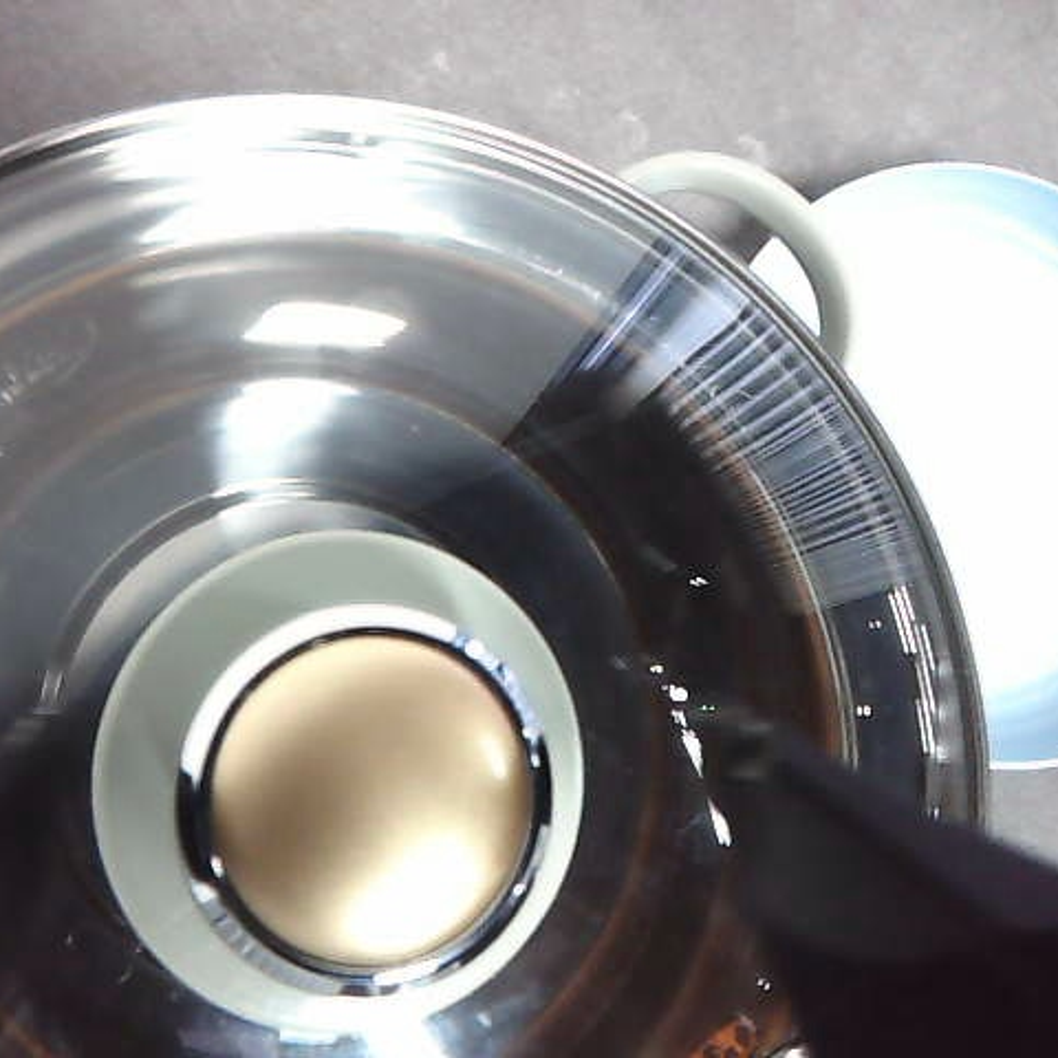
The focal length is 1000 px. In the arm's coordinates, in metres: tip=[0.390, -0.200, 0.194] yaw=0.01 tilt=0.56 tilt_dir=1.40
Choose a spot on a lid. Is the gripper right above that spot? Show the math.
Lid: at (76, 494)
Spot straight below the gripper: (384, 732)
Error right in the image ≈ -0.049 m
Error up in the image ≈ 0.041 m
Image right, in the arm's axes = (cos(yaw), sin(yaw)) = (cos(0.01), sin(0.01)) = (1.000, 0.010)
Image up, in the arm's axes = (-sin(yaw), cos(yaw)) = (-0.010, 1.000)
Move = error right × image right + error up × image up = -0.049 × (1.000, 0.010) + 0.041 × (-0.010, 1.000) = (-0.049, 0.041) m
New position = tip + move = (0.390, -0.200) + (-0.049, 0.041) = (0.341, -0.159) m
Distance to move = √((-0.049)² + 0.041²) = 0.064 m
Lined up (within 0.02 m)? 0.064 ≥ 0.02, so no
